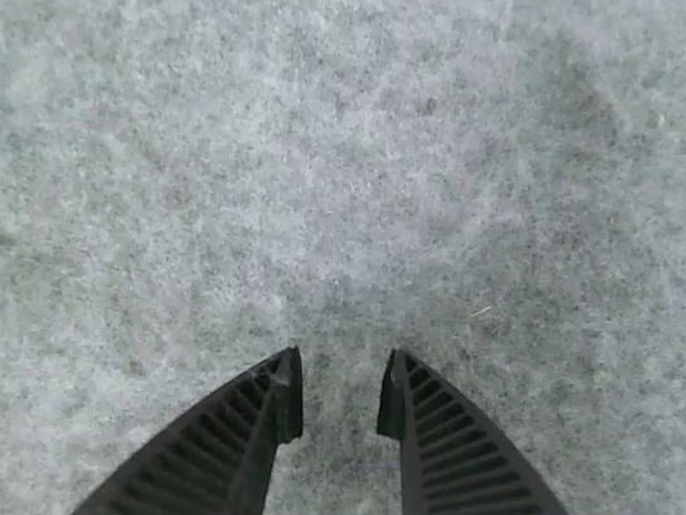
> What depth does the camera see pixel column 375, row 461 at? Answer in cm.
roughly 13.7 cm
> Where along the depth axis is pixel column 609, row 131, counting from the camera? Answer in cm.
roughly 15.6 cm
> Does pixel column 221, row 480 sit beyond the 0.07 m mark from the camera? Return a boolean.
true
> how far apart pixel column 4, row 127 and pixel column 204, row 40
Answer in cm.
roughly 5.3 cm
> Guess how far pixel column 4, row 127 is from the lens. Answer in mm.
roughly 142 mm
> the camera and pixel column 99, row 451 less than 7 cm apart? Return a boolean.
false
